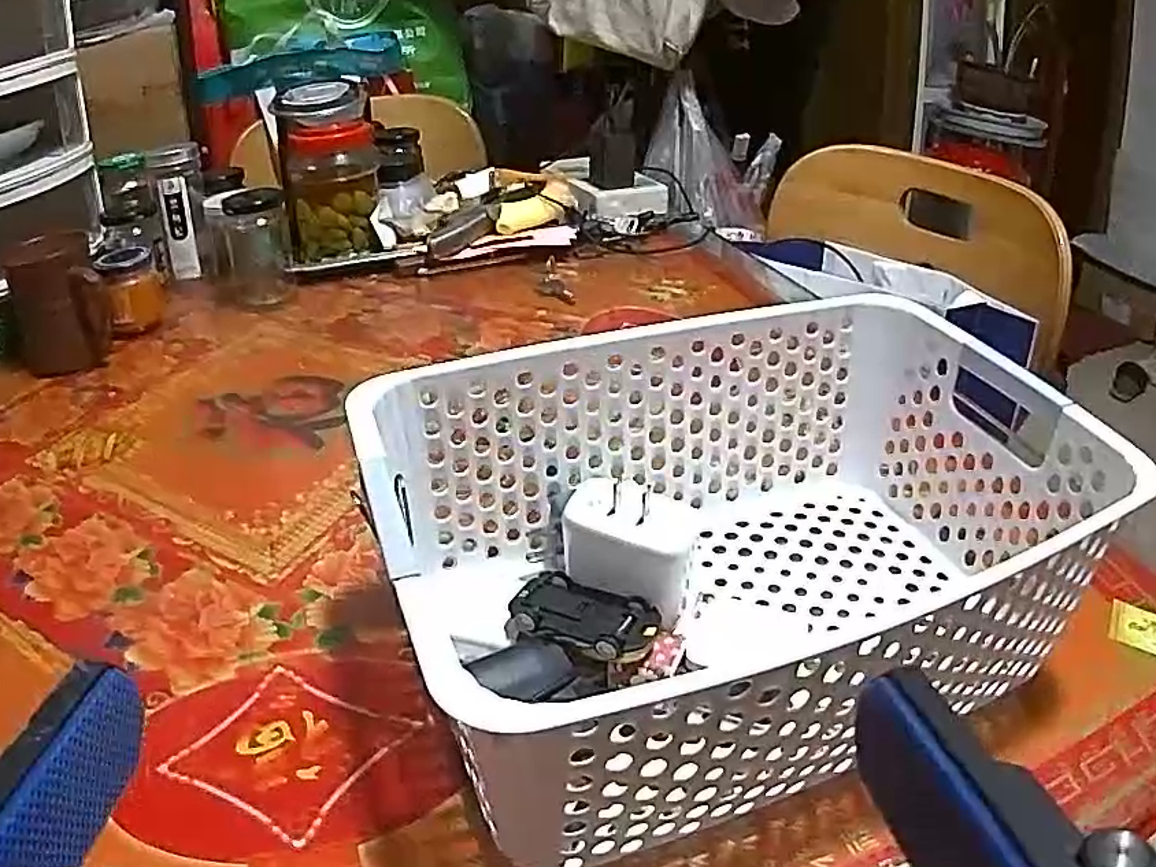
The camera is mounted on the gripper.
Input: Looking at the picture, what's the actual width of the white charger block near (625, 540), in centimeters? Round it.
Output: 6 cm
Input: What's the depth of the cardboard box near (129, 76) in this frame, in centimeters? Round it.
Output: Maybe 104 cm.
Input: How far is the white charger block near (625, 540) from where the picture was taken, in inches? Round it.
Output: 13 in.
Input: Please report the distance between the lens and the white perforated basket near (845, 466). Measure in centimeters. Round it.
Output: That's 47 cm.
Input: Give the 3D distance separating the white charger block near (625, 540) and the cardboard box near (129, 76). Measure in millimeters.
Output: Roughly 1050 mm in a straight line.
